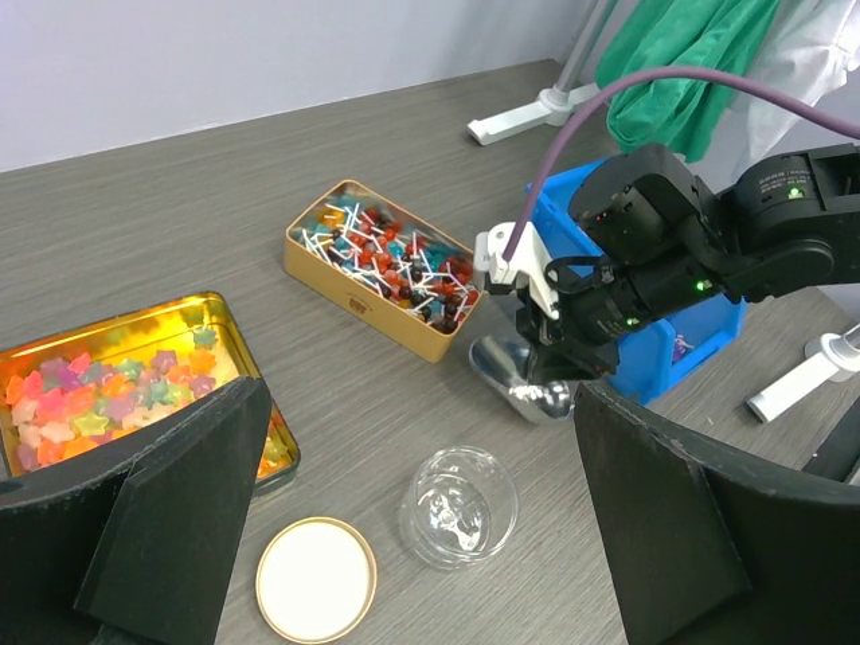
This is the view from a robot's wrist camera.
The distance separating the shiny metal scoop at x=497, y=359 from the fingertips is 35 cm.
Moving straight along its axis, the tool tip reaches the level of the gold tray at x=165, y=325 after 20 cm.
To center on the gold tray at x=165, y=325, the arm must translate left.
